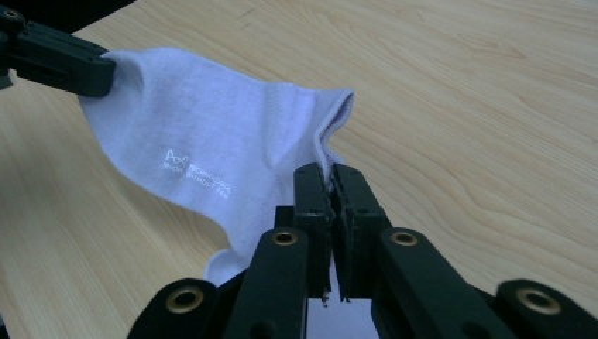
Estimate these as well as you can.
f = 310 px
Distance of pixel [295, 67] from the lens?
29 cm

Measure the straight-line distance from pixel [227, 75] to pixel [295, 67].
13 cm

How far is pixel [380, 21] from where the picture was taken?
32 cm

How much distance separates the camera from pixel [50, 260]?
20 cm

